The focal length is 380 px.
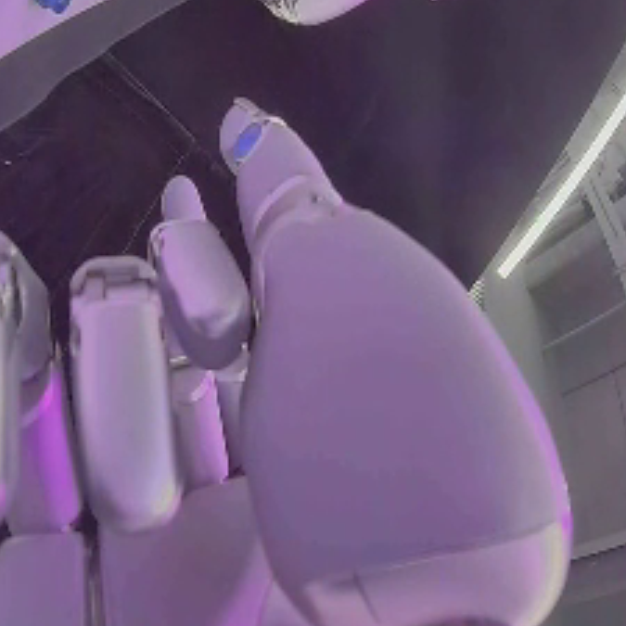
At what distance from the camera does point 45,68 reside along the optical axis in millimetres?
240

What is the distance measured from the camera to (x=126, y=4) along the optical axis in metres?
0.299

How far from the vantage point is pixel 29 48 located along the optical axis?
8.00 inches

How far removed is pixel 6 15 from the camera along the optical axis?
15.5 centimetres

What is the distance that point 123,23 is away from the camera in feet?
1.059

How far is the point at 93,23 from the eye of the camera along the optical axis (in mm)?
268

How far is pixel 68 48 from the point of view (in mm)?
255

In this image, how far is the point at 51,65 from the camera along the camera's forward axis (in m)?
0.245

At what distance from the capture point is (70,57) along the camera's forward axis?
26.8 centimetres
